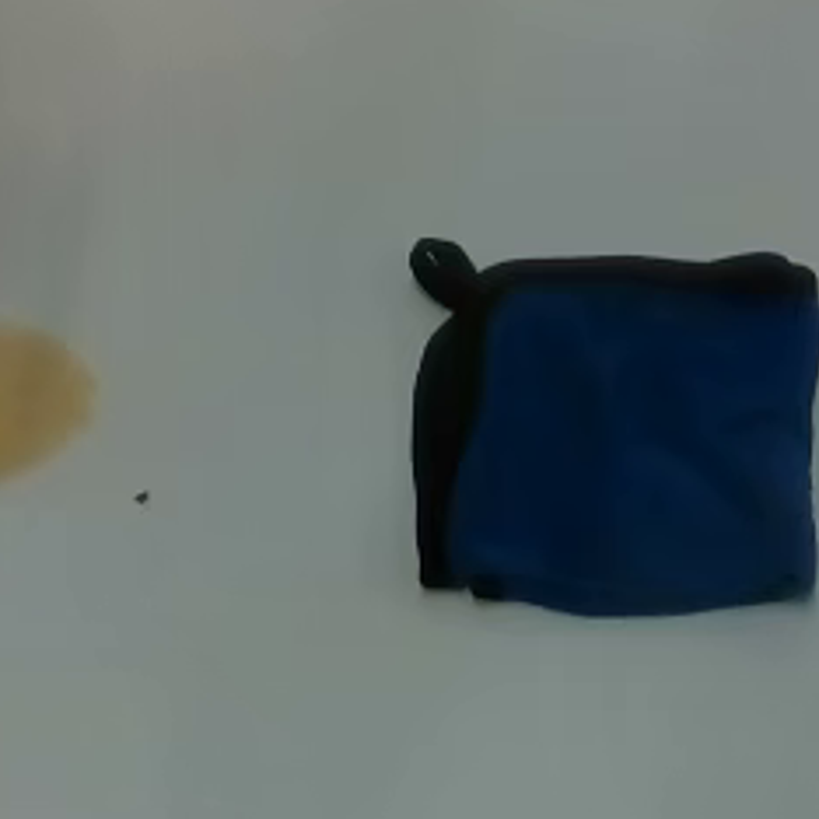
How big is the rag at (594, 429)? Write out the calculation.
Real span ≈ 10.8 cm
Edge pixels: (416, 424), (811, 436)
Span in the image = sqrt((811 - 416)^2 + (436 - 424)^2) = 395 px
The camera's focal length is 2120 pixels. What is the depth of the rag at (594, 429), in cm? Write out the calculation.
Distance = focal length * real span / span in the image = 2120 * 10.8 / 395 = 58.0 cm
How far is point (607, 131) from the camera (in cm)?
65.2
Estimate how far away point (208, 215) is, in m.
0.641
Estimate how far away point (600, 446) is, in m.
0.576
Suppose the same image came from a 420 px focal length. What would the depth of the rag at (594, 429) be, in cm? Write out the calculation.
Distance = focal length * real span / span in the image = 420 * 10.8 / 395 = 11.5 cm
